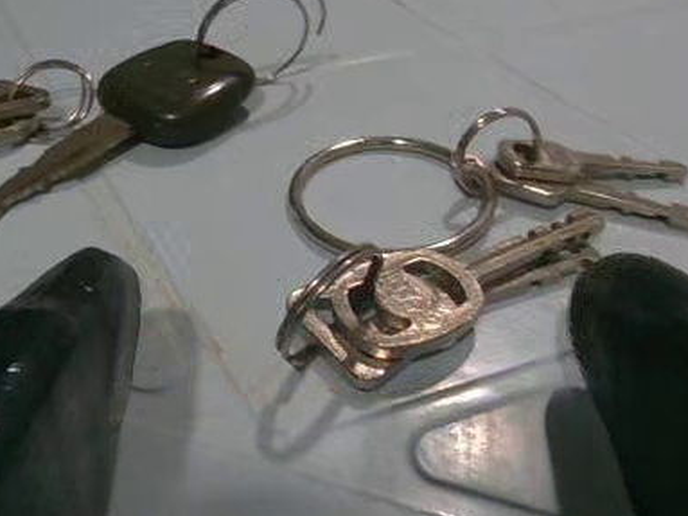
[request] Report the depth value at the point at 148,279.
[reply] Approx. 12.8 centimetres.
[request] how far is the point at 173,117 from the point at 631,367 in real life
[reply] Approx. 10.4 centimetres.
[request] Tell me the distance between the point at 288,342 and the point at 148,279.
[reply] Approx. 3.0 centimetres.
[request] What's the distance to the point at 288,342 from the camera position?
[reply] Approx. 11.7 centimetres.
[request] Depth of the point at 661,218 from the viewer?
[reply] Approx. 14.0 centimetres.
